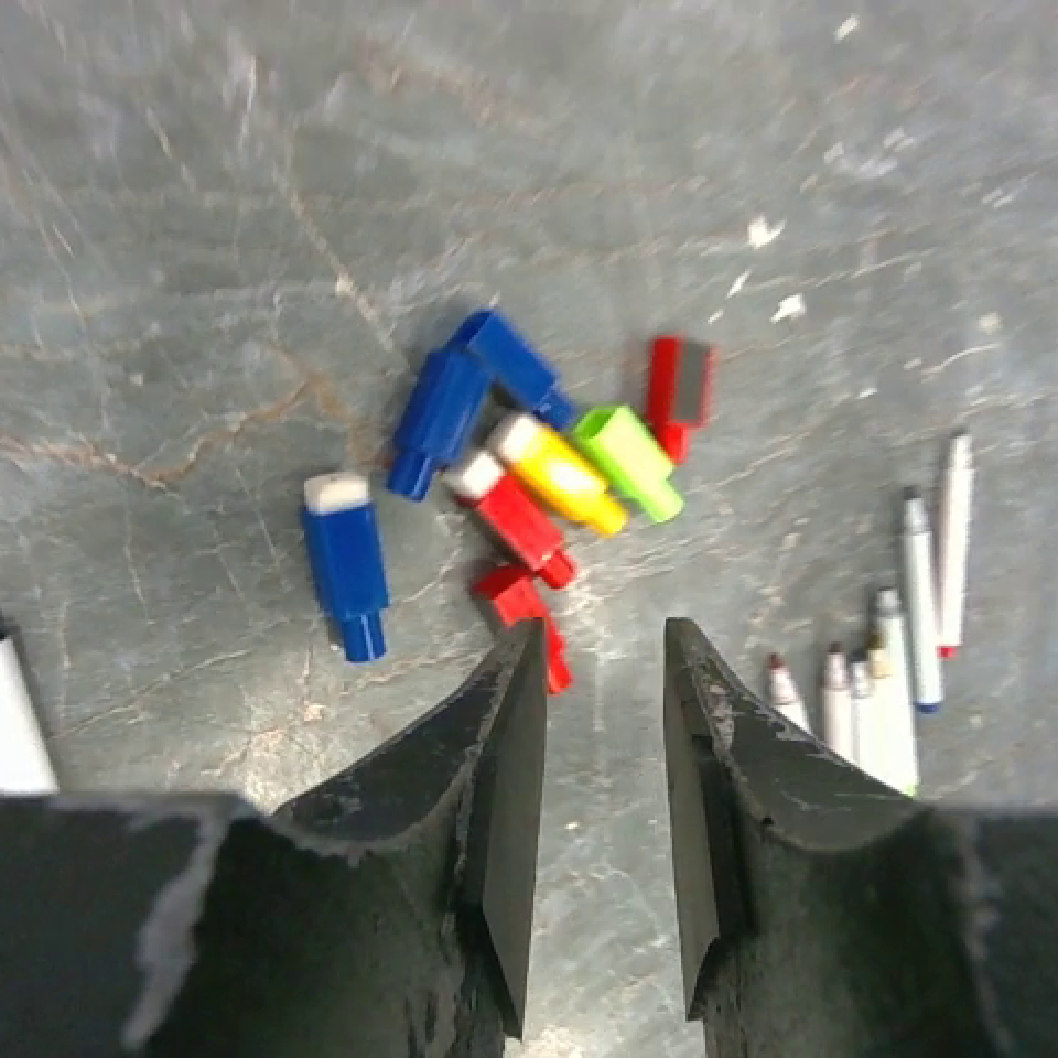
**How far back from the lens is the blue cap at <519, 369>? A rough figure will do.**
It's roughly 20 centimeters from the lens.

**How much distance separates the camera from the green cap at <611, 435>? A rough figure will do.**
Looks like 21 centimeters.

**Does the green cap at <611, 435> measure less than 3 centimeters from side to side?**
Yes.

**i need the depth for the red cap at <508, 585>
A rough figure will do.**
The red cap at <508, 585> sits about 20 centimeters away.

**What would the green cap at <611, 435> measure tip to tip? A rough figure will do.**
Probably 4 centimeters.

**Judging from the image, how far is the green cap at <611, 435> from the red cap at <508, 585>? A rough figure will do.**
Roughly 5 centimeters in a straight line.

